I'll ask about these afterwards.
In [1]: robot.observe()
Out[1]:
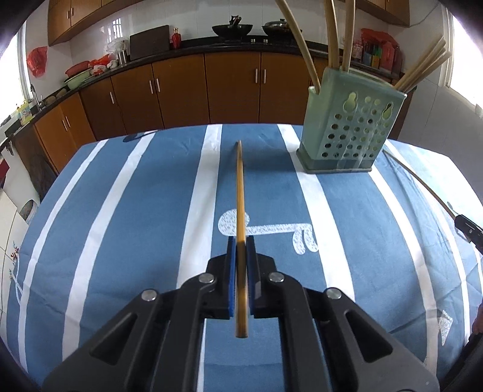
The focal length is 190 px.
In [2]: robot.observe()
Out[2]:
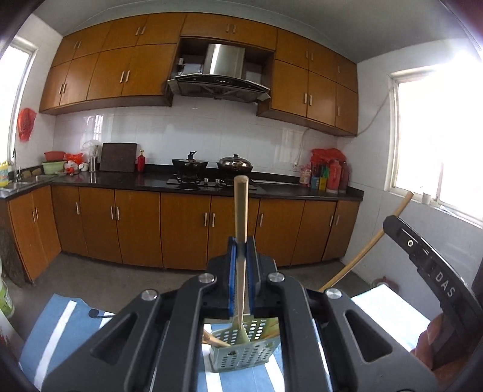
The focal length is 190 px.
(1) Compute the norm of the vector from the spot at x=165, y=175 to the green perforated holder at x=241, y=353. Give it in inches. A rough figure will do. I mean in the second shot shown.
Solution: 63 in
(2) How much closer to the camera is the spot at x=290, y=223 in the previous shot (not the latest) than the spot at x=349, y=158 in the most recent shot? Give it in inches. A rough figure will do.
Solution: 67 in
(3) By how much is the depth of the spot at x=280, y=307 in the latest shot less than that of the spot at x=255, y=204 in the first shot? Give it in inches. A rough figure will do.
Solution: 5 in
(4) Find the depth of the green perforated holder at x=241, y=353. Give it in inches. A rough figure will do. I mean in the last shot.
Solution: 9 in
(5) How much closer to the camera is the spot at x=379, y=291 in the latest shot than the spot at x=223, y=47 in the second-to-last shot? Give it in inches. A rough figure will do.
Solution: 15 in
